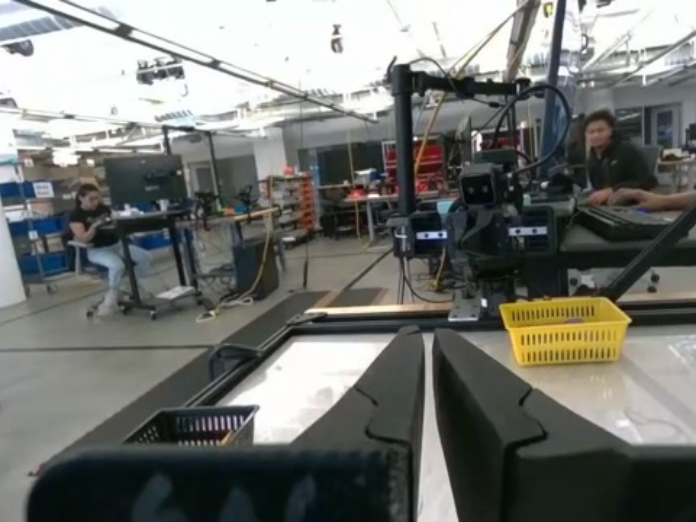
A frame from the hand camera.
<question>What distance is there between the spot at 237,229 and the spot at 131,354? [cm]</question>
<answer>182</answer>
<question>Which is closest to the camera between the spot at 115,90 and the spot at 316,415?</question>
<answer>spot at 316,415</answer>
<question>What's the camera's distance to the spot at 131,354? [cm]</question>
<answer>364</answer>
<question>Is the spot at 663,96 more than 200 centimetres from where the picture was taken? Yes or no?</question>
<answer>Yes.</answer>
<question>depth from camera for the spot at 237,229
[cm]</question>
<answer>507</answer>
